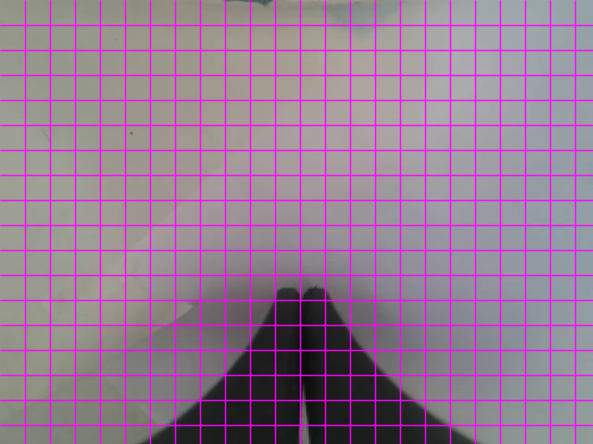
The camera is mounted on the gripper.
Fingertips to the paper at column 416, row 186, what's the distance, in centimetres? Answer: around 7.1 cm
